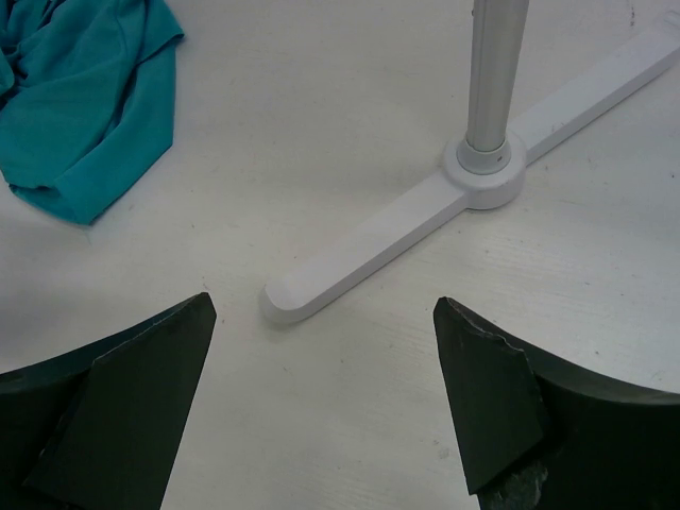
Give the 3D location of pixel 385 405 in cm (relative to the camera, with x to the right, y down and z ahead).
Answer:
(2.9, 9.4, 27.1)

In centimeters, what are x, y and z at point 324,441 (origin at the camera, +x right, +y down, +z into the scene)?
(-1.0, 11.7, 27.0)

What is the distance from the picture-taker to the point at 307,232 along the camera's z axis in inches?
12.80

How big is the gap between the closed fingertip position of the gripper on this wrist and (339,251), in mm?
147

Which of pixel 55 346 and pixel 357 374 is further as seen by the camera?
pixel 55 346

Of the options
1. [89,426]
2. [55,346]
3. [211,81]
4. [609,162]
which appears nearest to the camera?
[89,426]

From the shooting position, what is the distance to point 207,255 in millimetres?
335

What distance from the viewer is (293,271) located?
0.29m

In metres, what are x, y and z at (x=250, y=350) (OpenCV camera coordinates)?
(-0.065, 0.064, 0.301)

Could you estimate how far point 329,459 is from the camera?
0.871 ft

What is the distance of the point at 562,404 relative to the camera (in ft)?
0.21

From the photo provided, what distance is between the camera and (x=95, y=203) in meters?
0.36

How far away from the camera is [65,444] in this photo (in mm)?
71

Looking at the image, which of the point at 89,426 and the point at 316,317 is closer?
the point at 89,426

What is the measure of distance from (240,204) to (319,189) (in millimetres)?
67

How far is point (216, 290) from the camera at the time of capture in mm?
323

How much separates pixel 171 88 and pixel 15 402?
40.5cm

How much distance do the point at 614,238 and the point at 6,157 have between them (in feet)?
1.71

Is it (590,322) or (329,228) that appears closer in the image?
(590,322)

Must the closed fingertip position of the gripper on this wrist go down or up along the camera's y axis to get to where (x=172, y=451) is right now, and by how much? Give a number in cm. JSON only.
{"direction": "down", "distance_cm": 3.6}

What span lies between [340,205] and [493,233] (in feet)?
0.38

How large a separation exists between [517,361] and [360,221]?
0.24 metres

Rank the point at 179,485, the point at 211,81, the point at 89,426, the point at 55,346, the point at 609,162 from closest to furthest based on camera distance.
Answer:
the point at 89,426 < the point at 179,485 < the point at 609,162 < the point at 55,346 < the point at 211,81

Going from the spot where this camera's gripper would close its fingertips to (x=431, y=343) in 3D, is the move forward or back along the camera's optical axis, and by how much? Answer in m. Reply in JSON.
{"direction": "forward", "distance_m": 0.129}

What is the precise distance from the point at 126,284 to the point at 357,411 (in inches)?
8.43

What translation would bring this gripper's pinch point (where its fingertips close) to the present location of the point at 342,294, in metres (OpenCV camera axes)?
(0.008, 0.008, 0.153)

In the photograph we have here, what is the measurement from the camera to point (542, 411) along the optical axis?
0.07 metres
